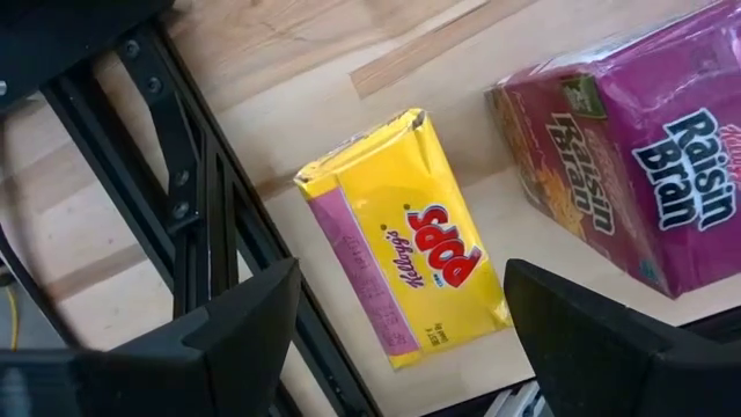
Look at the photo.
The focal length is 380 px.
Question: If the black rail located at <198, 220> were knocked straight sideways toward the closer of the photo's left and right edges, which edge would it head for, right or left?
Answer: left

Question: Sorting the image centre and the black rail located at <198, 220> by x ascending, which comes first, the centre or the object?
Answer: the object

